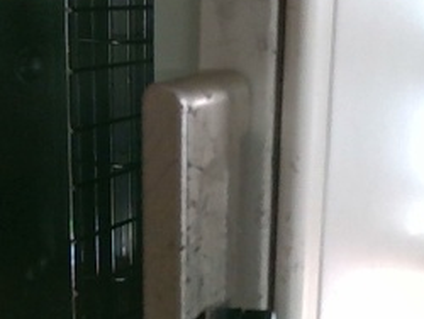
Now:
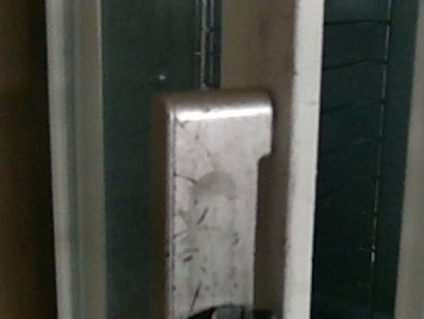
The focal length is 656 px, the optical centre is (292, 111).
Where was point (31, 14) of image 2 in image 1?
out of view
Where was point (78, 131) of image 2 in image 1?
out of view
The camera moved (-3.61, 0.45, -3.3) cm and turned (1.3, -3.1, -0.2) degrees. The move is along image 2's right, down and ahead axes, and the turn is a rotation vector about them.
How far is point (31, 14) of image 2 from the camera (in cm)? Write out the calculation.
Same point in image 1: out of view, so can't triangulate
Depth ≈ 30.1 cm
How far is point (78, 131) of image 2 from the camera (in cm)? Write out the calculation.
Same point in image 1: out of view, so can't triangulate
Depth ≈ 28.3 cm
